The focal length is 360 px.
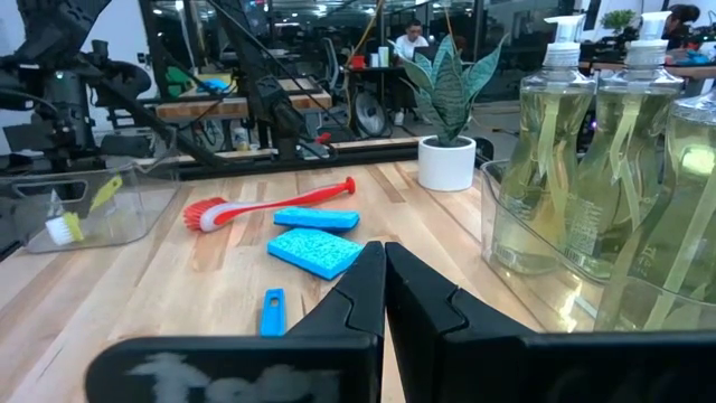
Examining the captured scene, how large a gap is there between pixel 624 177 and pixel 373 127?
13.272ft

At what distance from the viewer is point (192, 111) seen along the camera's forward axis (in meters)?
1.704

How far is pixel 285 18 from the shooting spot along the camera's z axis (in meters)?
3.772

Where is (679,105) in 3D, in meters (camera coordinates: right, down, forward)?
(0.197, -0.058, 0.219)

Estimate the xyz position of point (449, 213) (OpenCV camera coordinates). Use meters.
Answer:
(0.136, 0.018, 0.535)

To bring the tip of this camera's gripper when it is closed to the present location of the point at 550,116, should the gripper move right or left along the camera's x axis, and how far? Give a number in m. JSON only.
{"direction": "right", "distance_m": 0.168}

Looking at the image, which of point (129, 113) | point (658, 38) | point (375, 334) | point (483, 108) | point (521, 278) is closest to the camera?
point (375, 334)

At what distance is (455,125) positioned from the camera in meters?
0.585

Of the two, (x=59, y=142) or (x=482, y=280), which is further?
(x=59, y=142)

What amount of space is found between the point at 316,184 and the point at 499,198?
1.173ft

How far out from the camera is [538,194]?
1.143 feet

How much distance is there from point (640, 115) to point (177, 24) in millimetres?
3441

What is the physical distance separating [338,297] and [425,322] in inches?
0.68

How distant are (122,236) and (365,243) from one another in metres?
0.317

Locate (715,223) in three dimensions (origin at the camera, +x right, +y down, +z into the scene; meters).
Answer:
(0.201, 0.013, 0.202)

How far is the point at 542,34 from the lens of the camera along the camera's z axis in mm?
4477

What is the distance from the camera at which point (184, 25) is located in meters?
3.008

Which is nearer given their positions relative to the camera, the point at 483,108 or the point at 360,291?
the point at 360,291

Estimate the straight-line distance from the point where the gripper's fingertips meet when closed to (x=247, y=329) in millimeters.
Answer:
265

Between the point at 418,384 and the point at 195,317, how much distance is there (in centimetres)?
32.8

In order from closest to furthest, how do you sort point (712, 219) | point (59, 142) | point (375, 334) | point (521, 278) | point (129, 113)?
point (375, 334)
point (712, 219)
point (521, 278)
point (59, 142)
point (129, 113)

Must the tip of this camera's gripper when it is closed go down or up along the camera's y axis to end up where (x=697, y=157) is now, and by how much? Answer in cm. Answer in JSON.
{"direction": "up", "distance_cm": 4.3}

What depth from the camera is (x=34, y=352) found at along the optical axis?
311mm

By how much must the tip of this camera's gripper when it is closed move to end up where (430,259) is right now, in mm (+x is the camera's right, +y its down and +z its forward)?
(75, 50, 315)

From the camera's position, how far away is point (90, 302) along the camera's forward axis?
1.214 ft

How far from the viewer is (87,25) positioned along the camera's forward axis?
0.487m

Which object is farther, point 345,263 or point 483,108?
point 483,108
